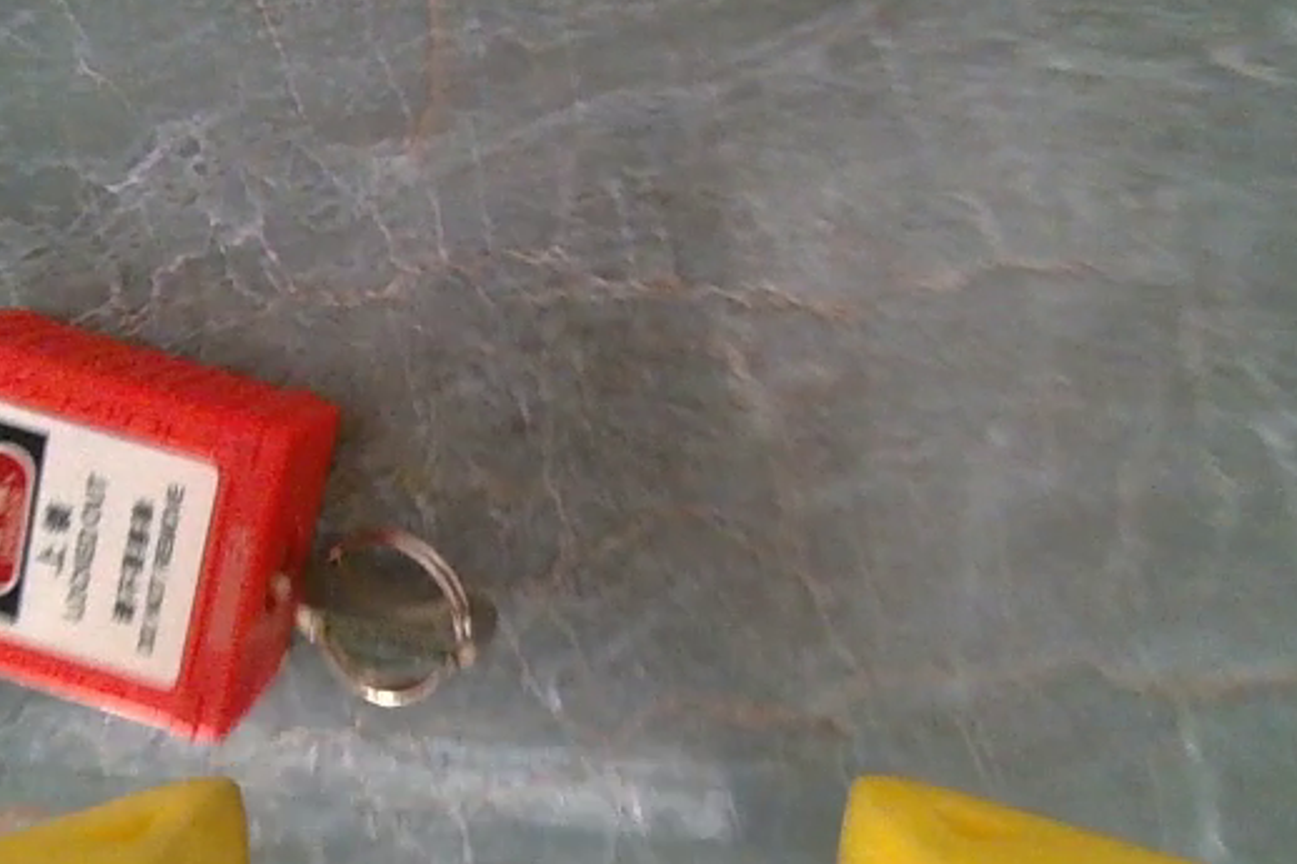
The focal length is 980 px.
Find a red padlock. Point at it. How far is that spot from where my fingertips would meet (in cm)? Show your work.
Where the fingertips would meet: at (544, 825), depth ≈ 9.3 cm
Red padlock: at (98, 502), depth ≈ 10.7 cm
Ahead = object depth - fingertip depth = 10.7 - 9.3 = 1.4 cm
Right of the fingertips ≈ -4.9 cm
Down from the fingertips ≈ -3.0 cm
Straight-line distance = √(ahead² + right² + down²) = √(1.4² + (-4.9)² + (-3.0)²) = 5.9 cm
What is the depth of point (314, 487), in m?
0.120
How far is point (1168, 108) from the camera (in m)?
0.111
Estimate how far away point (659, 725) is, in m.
0.130
